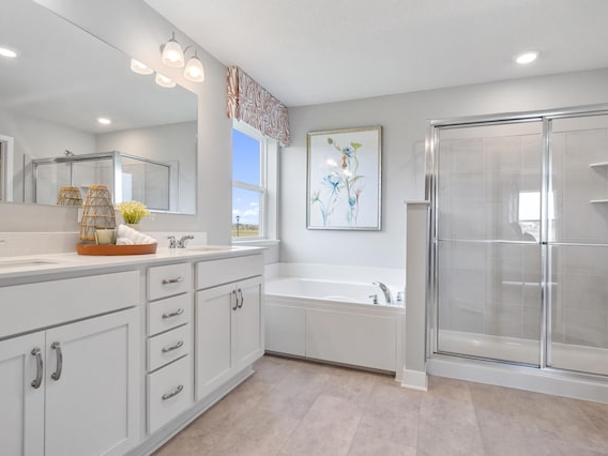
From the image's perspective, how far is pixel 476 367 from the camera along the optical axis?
231cm

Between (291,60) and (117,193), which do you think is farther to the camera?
(291,60)

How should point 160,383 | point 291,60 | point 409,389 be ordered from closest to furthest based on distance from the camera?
point 160,383, point 409,389, point 291,60

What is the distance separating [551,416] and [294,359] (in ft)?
5.45

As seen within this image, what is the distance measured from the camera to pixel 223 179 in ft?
8.86

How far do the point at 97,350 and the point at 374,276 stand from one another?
8.43 ft

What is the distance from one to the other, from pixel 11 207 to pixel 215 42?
5.43 ft

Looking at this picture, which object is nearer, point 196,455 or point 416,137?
point 196,455

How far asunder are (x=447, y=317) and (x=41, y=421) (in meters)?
2.54

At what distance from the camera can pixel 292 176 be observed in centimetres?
369

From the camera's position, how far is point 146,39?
6.52 ft

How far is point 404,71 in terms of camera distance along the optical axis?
277 cm

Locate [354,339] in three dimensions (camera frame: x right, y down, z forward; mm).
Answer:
(373, 820, 2432)

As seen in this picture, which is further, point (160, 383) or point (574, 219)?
point (574, 219)

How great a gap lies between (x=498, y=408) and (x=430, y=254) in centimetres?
103

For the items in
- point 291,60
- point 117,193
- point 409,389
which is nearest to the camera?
point 117,193

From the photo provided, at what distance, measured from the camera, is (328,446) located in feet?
5.21

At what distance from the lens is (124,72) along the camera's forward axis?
189 centimetres

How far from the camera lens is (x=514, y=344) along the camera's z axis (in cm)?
261

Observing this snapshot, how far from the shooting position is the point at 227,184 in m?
2.75

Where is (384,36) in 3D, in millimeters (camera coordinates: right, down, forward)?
(555, -1313, 2279)

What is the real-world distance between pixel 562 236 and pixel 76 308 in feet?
9.79

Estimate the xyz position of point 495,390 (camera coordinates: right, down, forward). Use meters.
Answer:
(1.26, 1.07, 2.19)
